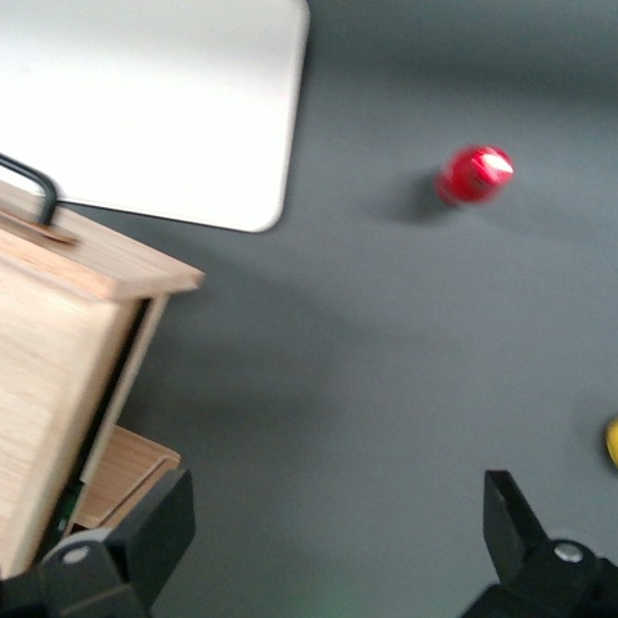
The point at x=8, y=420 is 20.8 centimeters above the table.
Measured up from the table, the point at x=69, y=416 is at 27.3 centimeters.
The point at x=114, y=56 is 0.0 centimeters above the table.
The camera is 58.7 centimeters above the table.
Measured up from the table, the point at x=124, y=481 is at 9.0 centimeters.
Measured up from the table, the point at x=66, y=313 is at 21.0 centimeters.
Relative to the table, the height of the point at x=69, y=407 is 27.3 centimeters.
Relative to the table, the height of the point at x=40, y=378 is 20.8 centimeters.
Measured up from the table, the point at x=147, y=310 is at 22.0 centimeters.
